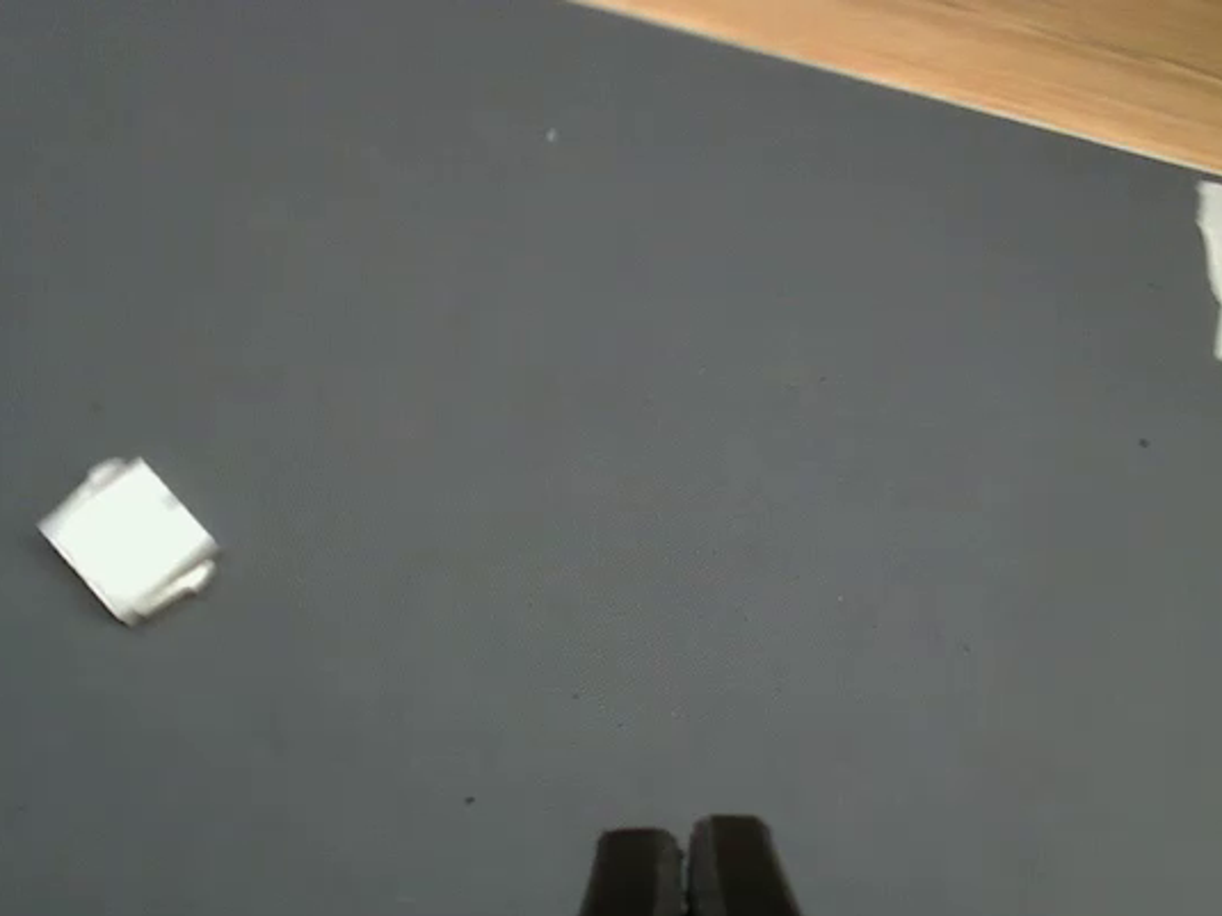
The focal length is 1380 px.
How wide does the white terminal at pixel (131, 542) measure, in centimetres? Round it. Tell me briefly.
The width across the white terminal at pixel (131, 542) works out to 3 cm.
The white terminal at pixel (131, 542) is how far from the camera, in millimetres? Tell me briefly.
The white terminal at pixel (131, 542) is at a depth of 281 mm.
